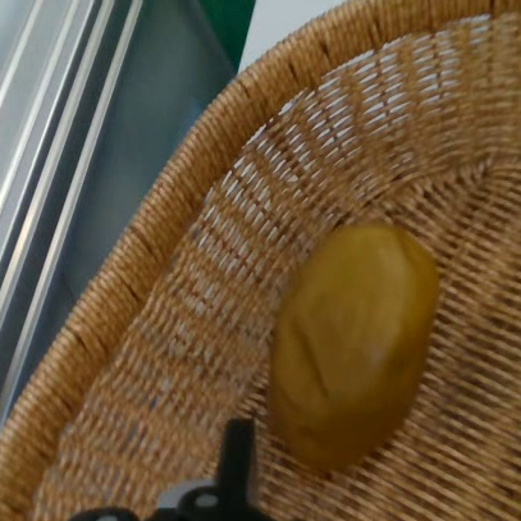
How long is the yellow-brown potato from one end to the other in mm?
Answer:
around 91 mm
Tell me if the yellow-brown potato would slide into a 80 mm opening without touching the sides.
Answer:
yes
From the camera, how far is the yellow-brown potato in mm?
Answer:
around 257 mm
